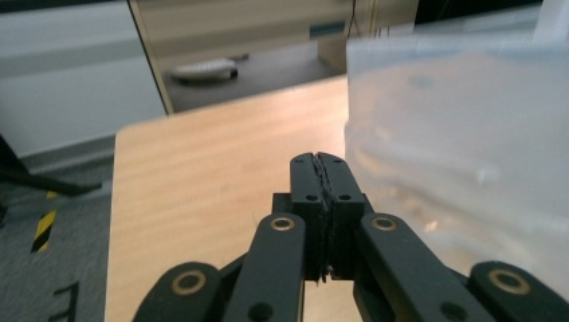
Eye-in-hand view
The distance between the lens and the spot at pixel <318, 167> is 10 centimetres.
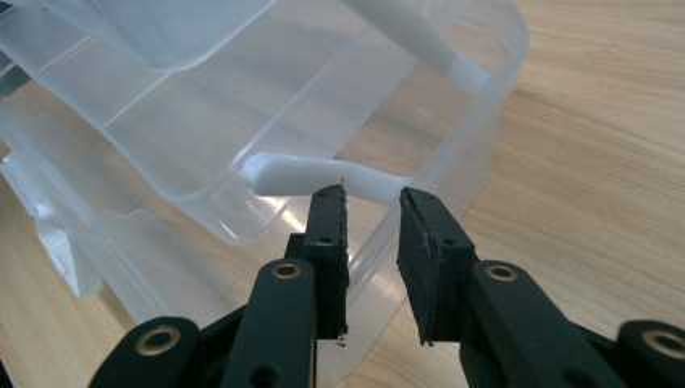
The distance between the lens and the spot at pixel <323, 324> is 8 centimetres.
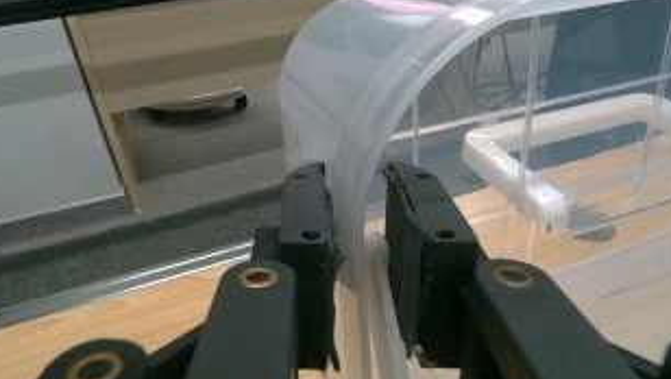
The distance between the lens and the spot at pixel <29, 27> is 101 centimetres.
